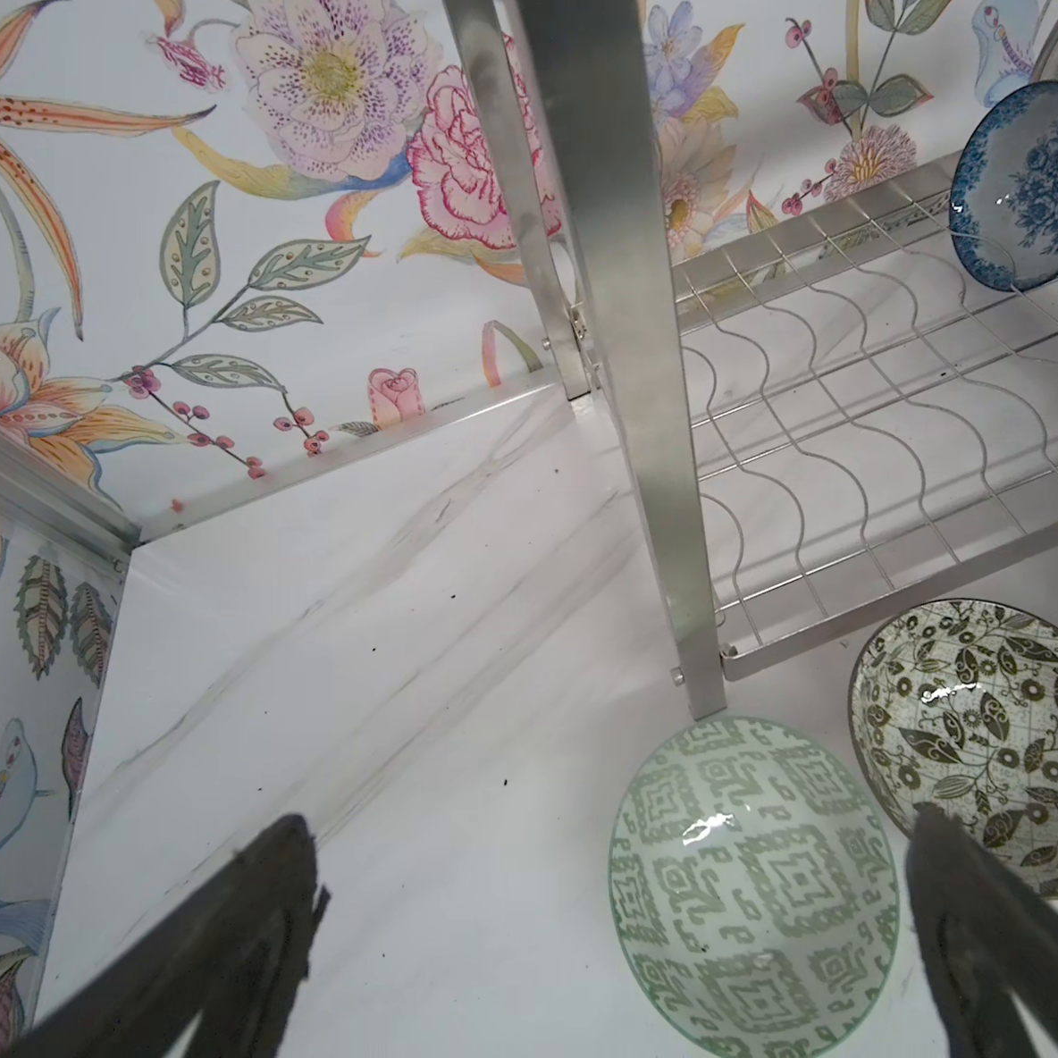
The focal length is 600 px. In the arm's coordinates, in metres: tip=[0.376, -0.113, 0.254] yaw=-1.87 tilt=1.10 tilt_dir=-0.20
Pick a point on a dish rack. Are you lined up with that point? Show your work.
Dish rack: at (820, 345)
Spot straight below the gripper: (706, 933)
Error right in the picture: about 0.114 m
Error up in the picture: about 0.320 m
Picture right, in the arm's axes = (cos(yaw), sin(yaw)) = (cos(-1.87), sin(-1.87)) = (-0.295, -0.956)
Picture up, in the arm's axes = (-sin(yaw), cos(yaw)) = (0.956, -0.295)
Move = error right * picture right + error up * picture up = 0.114 * (-0.295, -0.956) + 0.320 * (0.956, -0.295) = (0.272, -0.203) m
Target = tip + move = (0.376, -0.113) + (0.272, -0.203) = (0.648, -0.316) m
Distance to move = sqrt(0.272^2 + (-0.203)^2) = 0.339 m
Lined up (within 0.02 m)? 0.339 >= 0.02, so no
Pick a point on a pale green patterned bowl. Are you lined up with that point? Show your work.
Pale green patterned bowl: at (755, 895)
Spot straight below the gripper: (706, 933)
Error right in the picture: about 0.024 m
Error up in the picture: about 0.014 m
Picture right, in the arm's axes = (cos(yaw), sin(yaw)) = (cos(-1.87), sin(-1.87)) = (-0.295, -0.956)
Picture up, in the arm's axes = (-sin(yaw), cos(yaw)) = (0.956, -0.295)
Move = error right * picture right + error up * picture up = 0.024 * (-0.295, -0.956) + 0.014 * (0.956, -0.295) = (0.006, -0.027) m
Target = tip + move = (0.376, -0.113) + (0.006, -0.027) = (0.382, -0.140) m
Distance to move = sqrt(0.006^2 + (-0.027)^2) = 0.028 m
Lined up (within 0.02 m)? 0.028 >= 0.02, so no
